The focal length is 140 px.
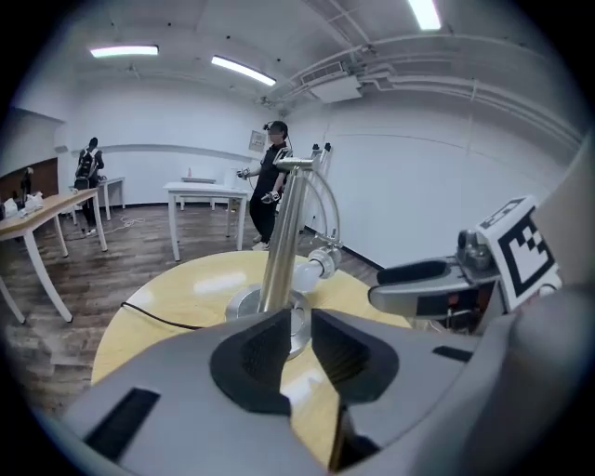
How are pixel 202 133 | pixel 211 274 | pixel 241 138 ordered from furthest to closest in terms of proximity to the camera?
pixel 241 138, pixel 202 133, pixel 211 274

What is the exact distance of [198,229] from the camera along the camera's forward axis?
2005mm

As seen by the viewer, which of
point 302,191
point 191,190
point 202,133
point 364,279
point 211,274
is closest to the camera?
point 302,191

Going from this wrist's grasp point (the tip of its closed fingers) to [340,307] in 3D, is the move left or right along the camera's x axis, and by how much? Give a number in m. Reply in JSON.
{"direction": "right", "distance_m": 0.088}

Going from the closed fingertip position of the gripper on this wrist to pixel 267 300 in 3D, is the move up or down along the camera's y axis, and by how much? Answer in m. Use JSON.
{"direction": "down", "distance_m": 0.035}

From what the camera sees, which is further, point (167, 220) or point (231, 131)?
point (231, 131)

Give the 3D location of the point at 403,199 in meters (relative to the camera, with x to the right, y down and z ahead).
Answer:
(1.530, -0.584, 1.746)

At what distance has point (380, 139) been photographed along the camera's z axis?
181.0cm

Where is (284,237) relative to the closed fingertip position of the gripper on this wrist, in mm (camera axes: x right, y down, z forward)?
(-24, -55, 50)

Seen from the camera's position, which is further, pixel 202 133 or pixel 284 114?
pixel 284 114

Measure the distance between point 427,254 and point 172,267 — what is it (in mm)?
3119

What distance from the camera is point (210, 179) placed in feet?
9.586

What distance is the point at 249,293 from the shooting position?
0.246m

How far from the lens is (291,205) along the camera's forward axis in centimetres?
15.0

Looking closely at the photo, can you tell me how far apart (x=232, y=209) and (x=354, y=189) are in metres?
2.826

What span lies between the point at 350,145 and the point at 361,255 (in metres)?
2.007

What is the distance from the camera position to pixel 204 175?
2.999 metres

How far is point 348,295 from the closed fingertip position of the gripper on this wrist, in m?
0.275

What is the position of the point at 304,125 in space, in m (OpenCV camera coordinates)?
(0.143, -2.796, 2.915)

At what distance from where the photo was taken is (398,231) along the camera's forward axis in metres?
1.852

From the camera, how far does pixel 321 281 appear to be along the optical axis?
0.376m

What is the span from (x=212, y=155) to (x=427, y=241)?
4693 millimetres

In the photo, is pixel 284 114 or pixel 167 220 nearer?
pixel 167 220

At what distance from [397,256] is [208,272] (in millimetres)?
2352

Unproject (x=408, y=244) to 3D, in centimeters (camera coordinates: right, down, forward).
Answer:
(161.2, 7.3, 175.6)

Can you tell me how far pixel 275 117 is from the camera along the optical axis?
3289 millimetres

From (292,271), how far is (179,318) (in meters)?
0.217
